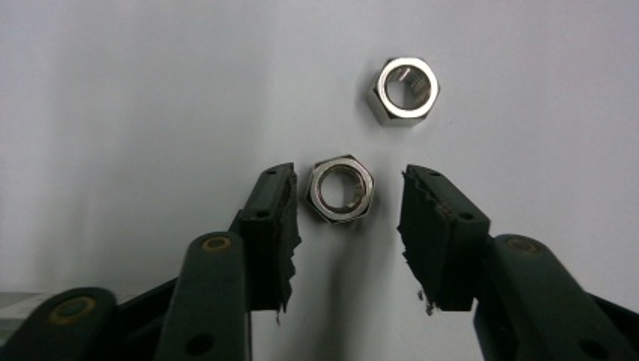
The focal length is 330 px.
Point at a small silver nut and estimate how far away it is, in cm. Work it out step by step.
Location: (407, 71)
Edges: (382, 124), (424, 63)
Apparent size = sqrt((424 - 382)^2 + (124 - 63)^2) = 74 px
Real size: about 2.4 cm
Distance from the camera = focal length * real size / apparent size = 330 * 2.4 / 74 = 10.7 cm
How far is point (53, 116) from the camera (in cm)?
11.0
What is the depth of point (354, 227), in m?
0.115
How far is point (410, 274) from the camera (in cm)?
11.6
